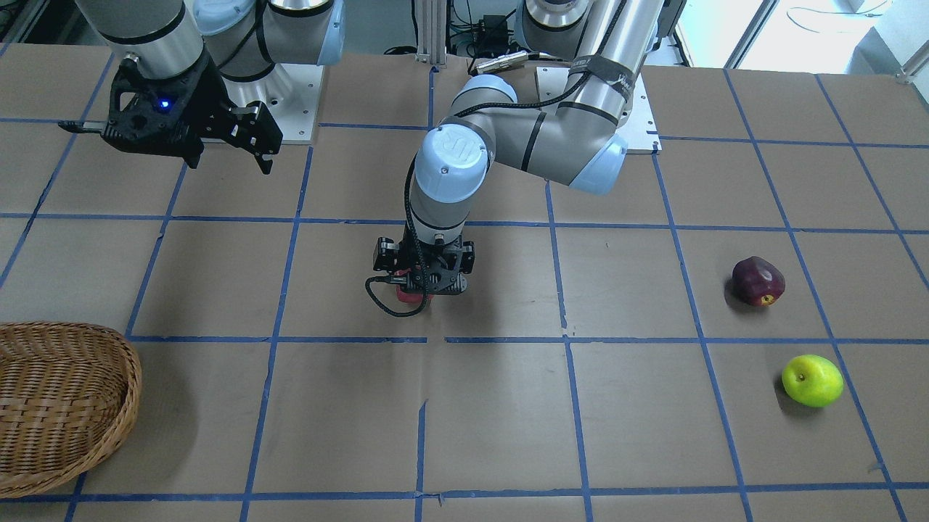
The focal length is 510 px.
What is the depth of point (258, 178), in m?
1.002
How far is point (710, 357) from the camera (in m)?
0.861
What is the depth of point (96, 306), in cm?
85.8
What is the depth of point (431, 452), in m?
0.763
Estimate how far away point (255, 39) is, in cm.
91.4
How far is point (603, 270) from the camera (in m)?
0.939
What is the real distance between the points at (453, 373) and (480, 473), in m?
0.158
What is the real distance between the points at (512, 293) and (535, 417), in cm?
22.1
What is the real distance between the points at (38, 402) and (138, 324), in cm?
16.6
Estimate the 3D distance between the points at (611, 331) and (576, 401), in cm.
14.3
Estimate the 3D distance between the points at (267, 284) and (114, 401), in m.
0.280
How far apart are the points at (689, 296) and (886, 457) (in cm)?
37.5
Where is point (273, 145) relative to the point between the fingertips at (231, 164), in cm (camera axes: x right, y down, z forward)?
7.4, -1.1, -5.6
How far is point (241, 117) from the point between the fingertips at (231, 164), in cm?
10.8
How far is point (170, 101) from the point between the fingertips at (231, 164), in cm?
15.9
